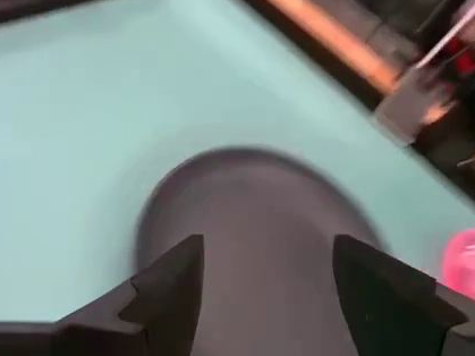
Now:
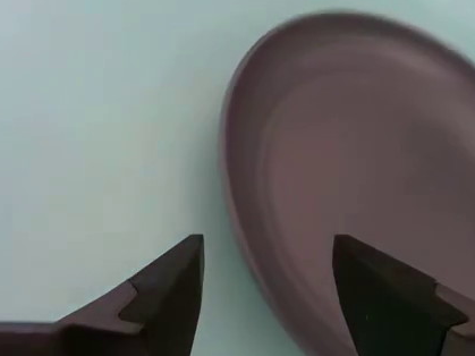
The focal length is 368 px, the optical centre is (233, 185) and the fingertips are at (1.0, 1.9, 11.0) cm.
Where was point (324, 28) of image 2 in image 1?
[221, 159]
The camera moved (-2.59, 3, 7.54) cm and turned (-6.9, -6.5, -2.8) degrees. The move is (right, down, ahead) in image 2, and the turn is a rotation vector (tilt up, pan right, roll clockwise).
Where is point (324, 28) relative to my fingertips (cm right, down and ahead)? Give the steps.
Match in image 1: (221, 159)
Lens distortion: small
Without the rotation = (221, 159) rotated by (6.9, 6.5, 2.8) degrees = (265, 114)
Parallax in y = 114 - 28 = 86 px
Pixels from centre = 114 - 185 = -71 px
Depth = (focal length * move down - pixels from centre * move ahead) / parallax = (368 * 3 - (-71) * 7.54) / 86 = (1104 - (-535.34)) / 86 = 1639.34 / 86 = 19.1 cm
Right of the camera = (x - centre x) * depth / focal length = (324 - 233) * 19.1 / 368 = 4.7 cm
Down from the camera = (y - centre y) * depth / focal length = (28 - 185) * 19.1 / 368 = -8.1 cm
Offset = (right, down, depth) - fingertips = (4.7, -8.1, 19.1) - (1.0, 1.9, 11.0) = (3.7, -10.0, 8.1) cm
Between the fingers? no
